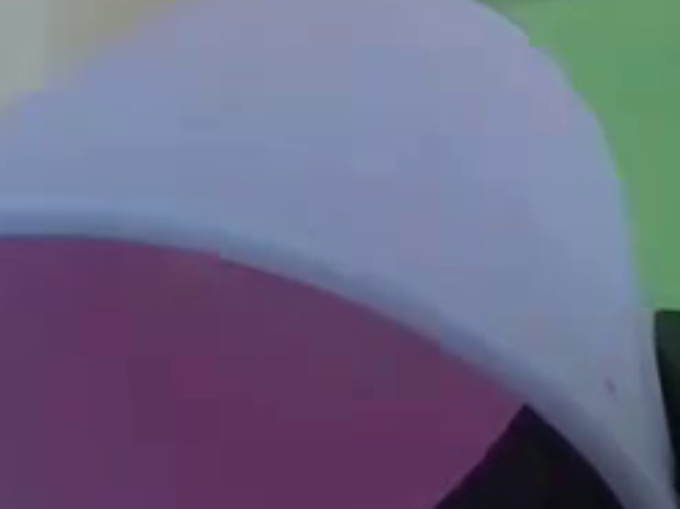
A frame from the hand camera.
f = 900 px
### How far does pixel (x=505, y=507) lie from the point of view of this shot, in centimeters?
It's 6 cm away.

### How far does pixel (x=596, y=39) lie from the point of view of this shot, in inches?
About 8 in from the camera.

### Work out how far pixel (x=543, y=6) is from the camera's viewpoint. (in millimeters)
Roughly 207 mm from the viewpoint.

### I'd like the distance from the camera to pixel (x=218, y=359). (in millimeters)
That's 144 mm.

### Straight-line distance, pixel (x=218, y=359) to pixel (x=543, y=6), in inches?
About 5 in.

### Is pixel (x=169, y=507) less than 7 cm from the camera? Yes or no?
no

